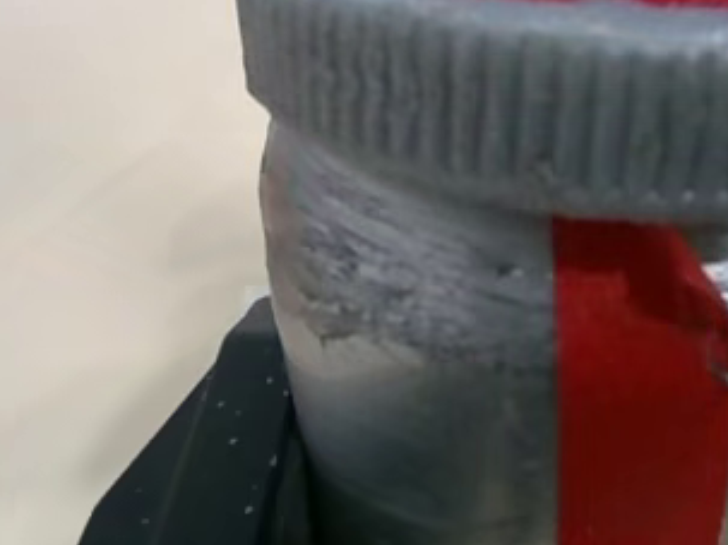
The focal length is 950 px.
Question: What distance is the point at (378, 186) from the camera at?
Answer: Approximately 5.5 cm.

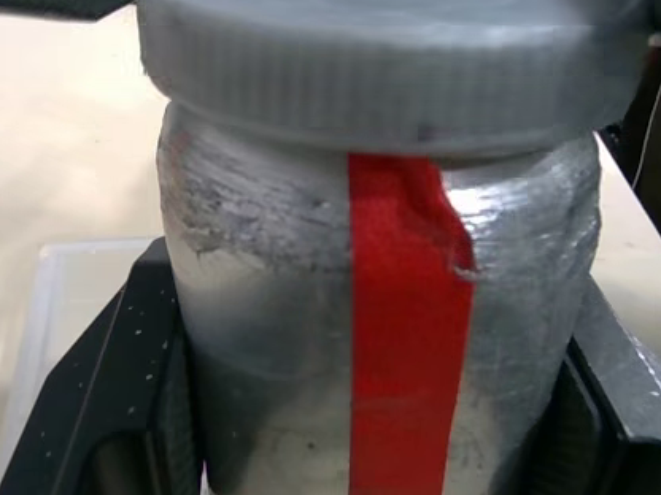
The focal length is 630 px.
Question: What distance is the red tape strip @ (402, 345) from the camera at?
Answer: Approximately 5.8 cm.

